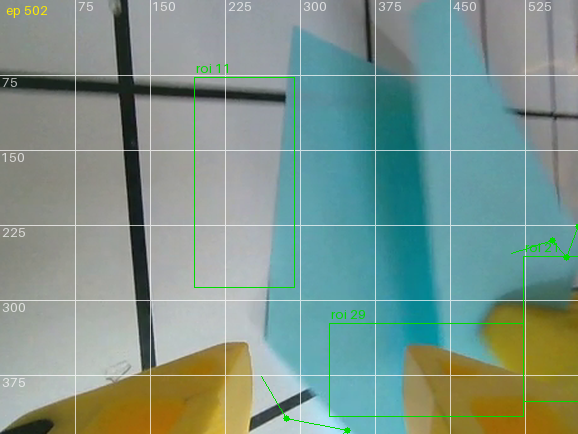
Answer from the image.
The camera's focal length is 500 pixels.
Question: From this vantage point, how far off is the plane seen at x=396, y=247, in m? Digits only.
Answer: 0.204

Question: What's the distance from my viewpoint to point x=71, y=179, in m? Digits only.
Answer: 0.118

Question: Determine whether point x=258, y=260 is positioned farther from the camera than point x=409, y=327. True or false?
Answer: false

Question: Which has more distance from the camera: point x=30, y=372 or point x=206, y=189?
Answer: point x=206, y=189

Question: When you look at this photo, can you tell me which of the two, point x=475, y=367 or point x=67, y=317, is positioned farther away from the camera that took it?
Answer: point x=67, y=317

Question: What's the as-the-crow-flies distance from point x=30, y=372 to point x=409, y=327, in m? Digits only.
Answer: 0.145

